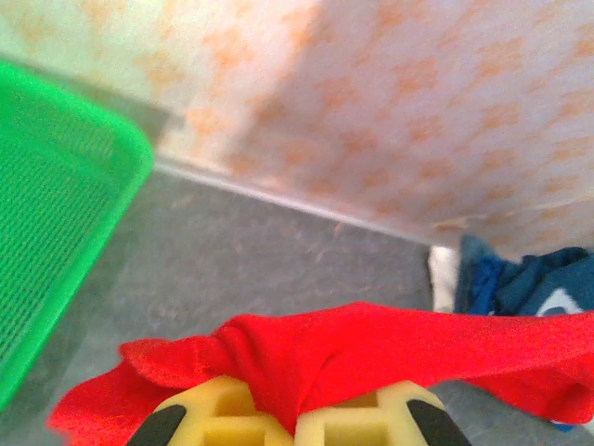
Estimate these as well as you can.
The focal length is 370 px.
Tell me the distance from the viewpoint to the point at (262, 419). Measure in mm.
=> Looks like 60 mm.
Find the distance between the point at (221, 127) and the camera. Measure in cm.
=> Roughly 52.4 cm from the viewpoint.
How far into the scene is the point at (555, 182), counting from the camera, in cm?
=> Close to 59.6 cm.
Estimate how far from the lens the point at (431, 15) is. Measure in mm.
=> I'd say 374 mm.
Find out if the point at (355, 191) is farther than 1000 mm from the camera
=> no
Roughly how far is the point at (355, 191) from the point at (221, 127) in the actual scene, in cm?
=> It's about 25.8 cm.
